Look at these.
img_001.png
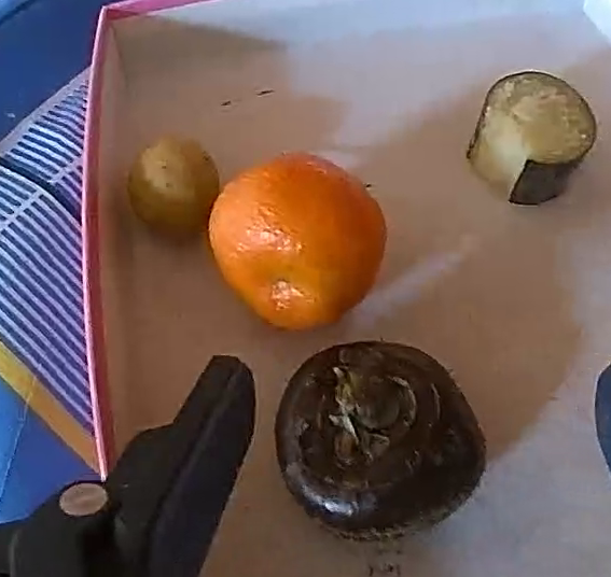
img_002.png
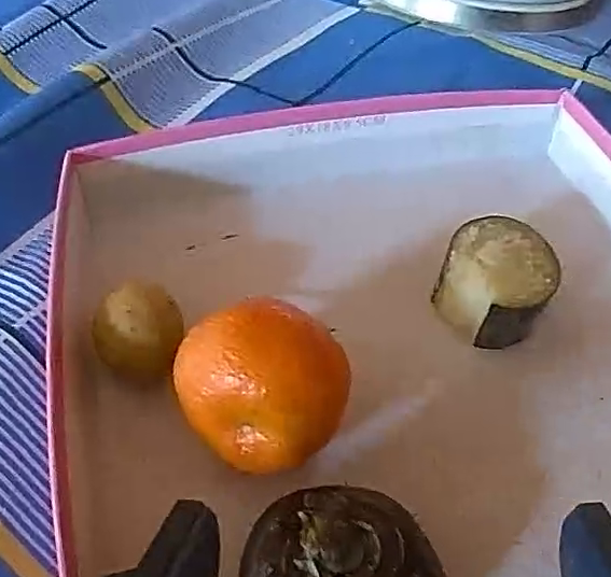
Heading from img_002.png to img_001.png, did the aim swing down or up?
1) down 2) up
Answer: 1
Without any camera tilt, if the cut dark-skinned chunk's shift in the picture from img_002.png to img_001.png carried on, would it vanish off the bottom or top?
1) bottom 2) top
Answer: 2
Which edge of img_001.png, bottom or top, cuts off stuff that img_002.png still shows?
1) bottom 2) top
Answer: 2
